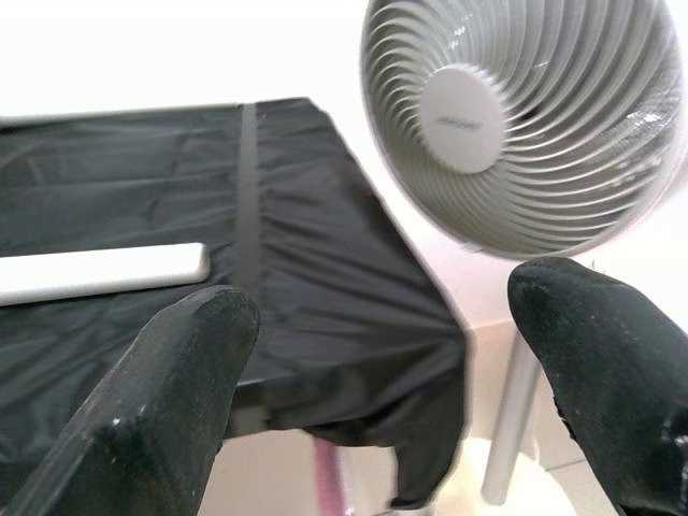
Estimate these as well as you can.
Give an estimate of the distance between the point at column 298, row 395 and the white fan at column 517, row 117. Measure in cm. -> That's roughly 24.6cm.
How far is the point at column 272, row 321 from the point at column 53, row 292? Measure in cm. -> I'd say 12.1cm.
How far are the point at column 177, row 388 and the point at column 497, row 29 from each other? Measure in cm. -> About 32.3cm.
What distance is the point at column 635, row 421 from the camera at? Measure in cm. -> Maybe 6.1cm.
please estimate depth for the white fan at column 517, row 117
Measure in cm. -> Estimated at 31.1cm.
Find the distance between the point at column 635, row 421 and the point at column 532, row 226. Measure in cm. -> Roughly 29.9cm.
